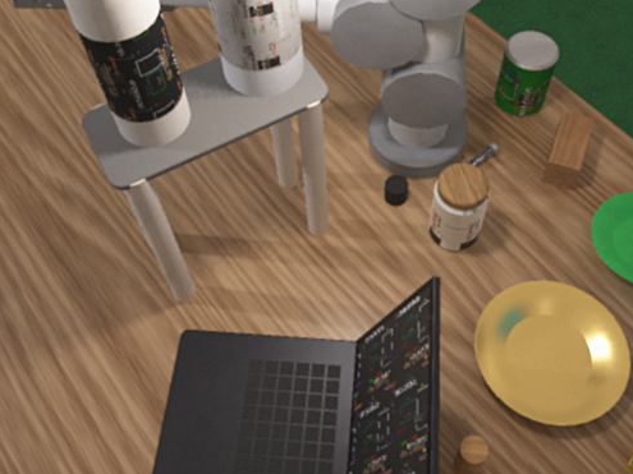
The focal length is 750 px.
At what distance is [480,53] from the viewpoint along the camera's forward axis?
3.881 feet

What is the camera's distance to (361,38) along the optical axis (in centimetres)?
85.7

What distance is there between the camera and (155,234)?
835mm

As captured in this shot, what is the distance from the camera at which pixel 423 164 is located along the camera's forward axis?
103.8cm

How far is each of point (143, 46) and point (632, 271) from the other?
673mm

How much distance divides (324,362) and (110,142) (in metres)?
0.364

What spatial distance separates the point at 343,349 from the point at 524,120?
0.453 m

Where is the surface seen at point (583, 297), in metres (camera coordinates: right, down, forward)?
(0.334, 0.075, 0.944)

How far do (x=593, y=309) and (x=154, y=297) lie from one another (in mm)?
559

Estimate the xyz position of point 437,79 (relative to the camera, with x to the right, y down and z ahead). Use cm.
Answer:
(14.6, -19.0, 90.0)

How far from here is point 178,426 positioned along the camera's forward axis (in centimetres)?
89.4

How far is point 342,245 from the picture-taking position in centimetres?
101.8

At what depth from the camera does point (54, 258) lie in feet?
3.374

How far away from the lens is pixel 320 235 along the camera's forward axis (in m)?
1.028

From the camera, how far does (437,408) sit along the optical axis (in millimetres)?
703

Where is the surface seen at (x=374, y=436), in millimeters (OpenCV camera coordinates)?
(61, 211, 811)
